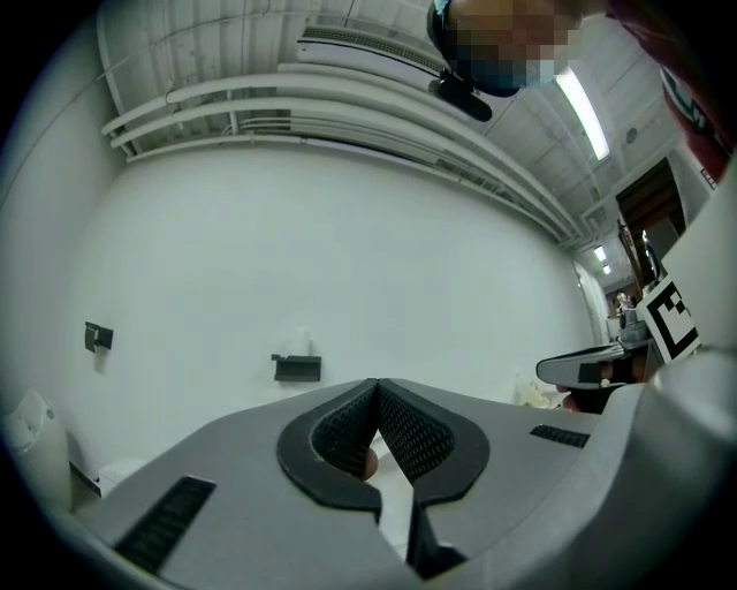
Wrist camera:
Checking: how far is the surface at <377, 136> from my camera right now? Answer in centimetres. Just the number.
107.6
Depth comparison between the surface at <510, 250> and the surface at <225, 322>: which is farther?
surface at <510, 250>
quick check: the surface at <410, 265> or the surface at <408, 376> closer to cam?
surface at <408, 376>
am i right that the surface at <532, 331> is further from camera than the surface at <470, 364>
Yes
